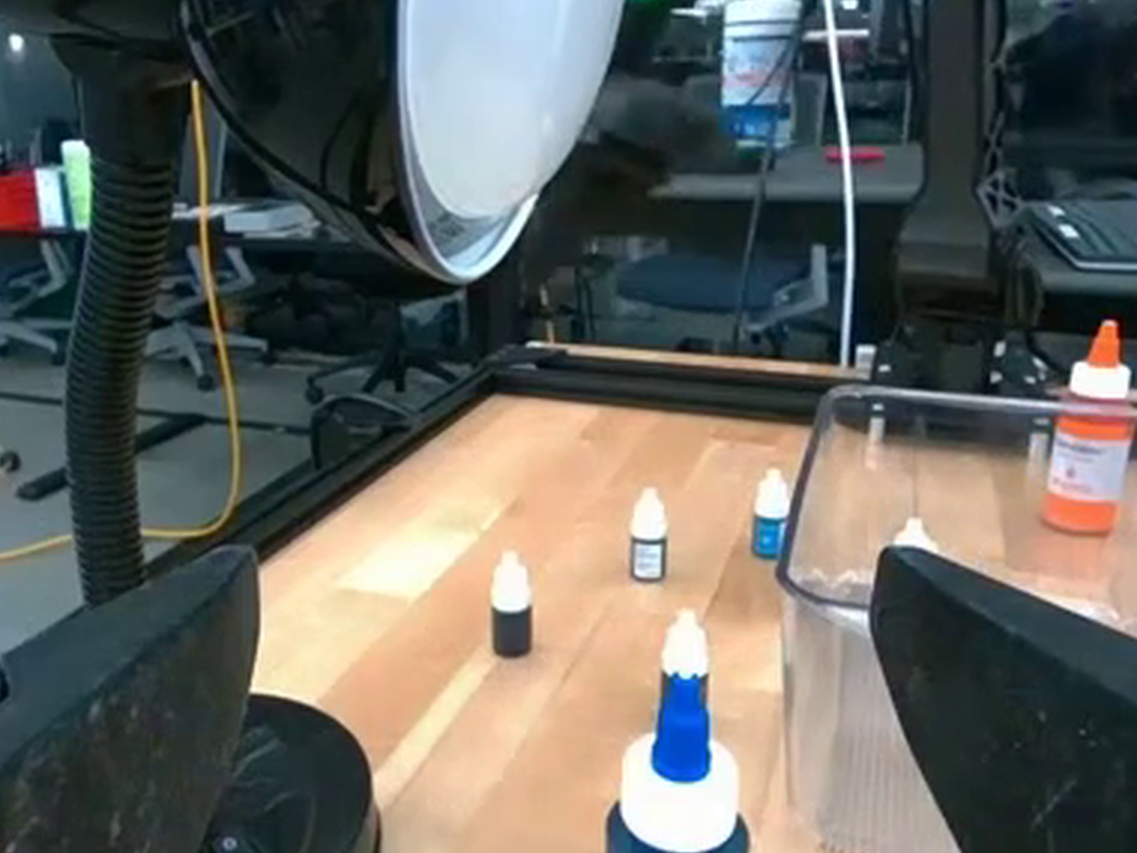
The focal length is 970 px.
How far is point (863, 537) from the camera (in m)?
0.49
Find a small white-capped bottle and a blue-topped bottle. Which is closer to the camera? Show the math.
Small white-capped bottle: pixel (647, 516), depth ≈ 51.9 cm
Blue-topped bottle: pixel (674, 827), depth ≈ 21.5 cm
Depths: 21.5 < 51.9
Closer to the camera: blue-topped bottle
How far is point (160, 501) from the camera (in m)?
1.96
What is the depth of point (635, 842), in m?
0.22
